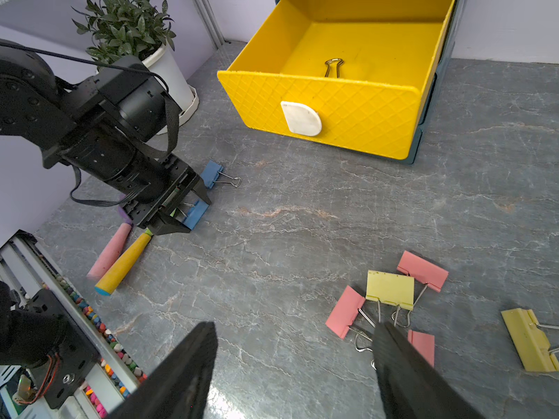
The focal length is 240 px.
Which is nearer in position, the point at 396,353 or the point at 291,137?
the point at 396,353

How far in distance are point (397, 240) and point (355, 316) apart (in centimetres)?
11.4

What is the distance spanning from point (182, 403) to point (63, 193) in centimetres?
68.4

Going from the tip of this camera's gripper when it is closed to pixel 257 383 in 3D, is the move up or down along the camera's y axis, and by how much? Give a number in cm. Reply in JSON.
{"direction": "down", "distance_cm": 14.1}

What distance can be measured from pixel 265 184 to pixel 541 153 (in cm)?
41.4

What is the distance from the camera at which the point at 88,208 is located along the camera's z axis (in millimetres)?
533

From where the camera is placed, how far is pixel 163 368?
7.4cm

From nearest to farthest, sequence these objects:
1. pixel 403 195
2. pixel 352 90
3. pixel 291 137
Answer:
pixel 352 90 < pixel 403 195 < pixel 291 137

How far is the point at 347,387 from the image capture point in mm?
255

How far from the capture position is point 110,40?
0.471m

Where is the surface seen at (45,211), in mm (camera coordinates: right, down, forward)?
(-522, 4, 557)

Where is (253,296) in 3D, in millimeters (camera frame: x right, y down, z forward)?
(-35, 113, 333)

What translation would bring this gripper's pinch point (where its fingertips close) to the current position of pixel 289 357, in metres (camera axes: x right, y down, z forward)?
(0.007, 0.116, 0.189)

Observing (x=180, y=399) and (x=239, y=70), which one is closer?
(x=180, y=399)

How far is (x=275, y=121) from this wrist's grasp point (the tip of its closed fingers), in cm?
20.2

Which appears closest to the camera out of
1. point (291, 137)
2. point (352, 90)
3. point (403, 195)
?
point (352, 90)

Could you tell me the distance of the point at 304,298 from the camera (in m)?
0.312

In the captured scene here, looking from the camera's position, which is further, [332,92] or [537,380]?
[537,380]

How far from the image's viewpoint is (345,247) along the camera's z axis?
329mm

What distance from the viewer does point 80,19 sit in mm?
508

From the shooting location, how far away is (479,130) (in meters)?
0.357

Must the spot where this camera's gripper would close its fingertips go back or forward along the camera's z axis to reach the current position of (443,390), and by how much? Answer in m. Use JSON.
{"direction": "back", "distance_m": 0.038}

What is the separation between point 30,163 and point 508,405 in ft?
2.718

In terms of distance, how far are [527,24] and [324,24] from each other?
357 millimetres

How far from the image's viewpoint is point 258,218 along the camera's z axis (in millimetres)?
394

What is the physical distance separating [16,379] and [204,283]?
0.914ft

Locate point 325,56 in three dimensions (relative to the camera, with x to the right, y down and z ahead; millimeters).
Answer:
(59, -180, 289)
